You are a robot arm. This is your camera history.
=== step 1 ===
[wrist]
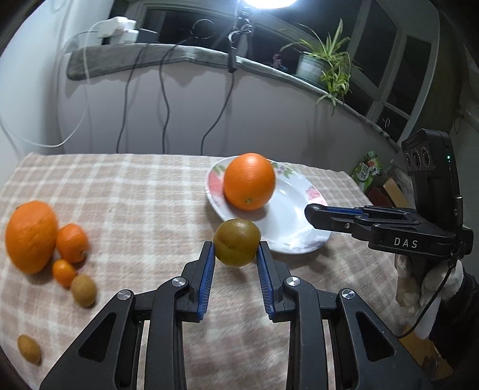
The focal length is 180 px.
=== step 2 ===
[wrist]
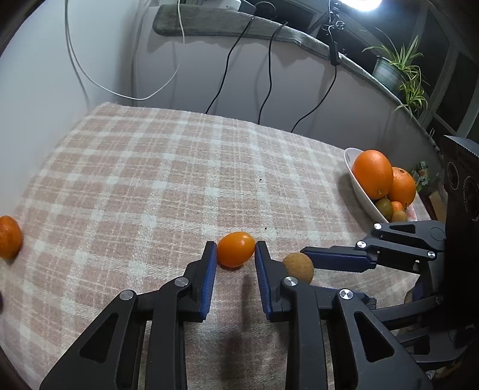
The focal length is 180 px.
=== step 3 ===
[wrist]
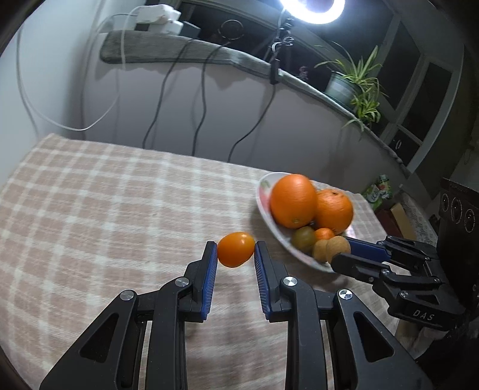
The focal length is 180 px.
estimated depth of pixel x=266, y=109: 43.5 cm
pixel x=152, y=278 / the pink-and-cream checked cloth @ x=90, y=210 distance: 10.3 cm
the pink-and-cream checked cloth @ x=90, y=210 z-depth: 15.3 cm
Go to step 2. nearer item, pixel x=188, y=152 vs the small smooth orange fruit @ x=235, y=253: the small smooth orange fruit @ x=235, y=253
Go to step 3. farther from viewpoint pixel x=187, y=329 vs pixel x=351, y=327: pixel x=187, y=329
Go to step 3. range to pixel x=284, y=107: 43.7 cm
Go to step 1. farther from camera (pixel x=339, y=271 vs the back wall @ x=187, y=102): the back wall @ x=187, y=102
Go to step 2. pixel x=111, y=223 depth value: 11.8 cm
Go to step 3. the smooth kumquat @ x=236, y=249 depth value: 11.7 cm
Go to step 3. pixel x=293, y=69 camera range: 94.0 cm
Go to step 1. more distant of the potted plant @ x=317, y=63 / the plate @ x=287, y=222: the potted plant
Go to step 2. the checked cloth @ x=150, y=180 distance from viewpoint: 15.3 cm
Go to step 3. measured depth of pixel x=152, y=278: 13.8 cm
